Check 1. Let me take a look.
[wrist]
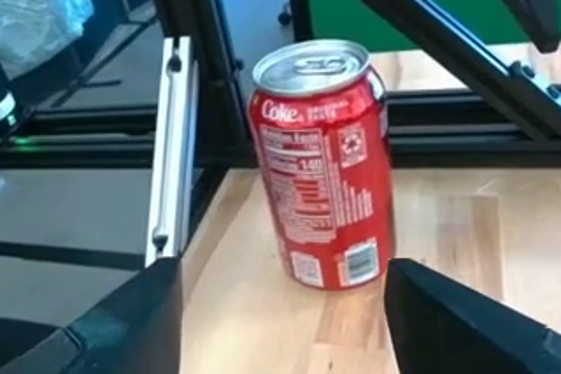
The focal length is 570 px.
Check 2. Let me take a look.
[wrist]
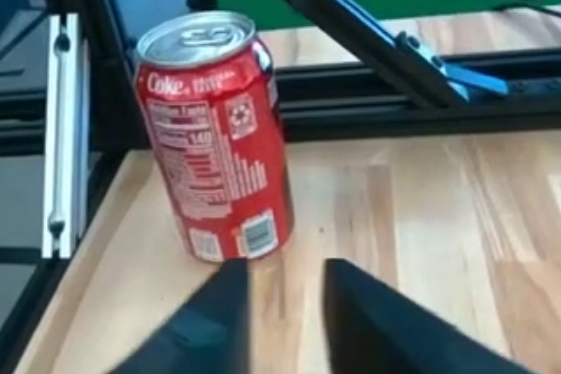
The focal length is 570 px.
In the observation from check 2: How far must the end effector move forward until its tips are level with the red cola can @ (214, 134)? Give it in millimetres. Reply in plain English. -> I'd say 150 millimeters.
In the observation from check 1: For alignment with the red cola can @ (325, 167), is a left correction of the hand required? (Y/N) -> N
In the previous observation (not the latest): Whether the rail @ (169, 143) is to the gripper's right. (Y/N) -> N
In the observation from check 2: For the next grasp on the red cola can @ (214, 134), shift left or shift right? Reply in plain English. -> Looks like left.
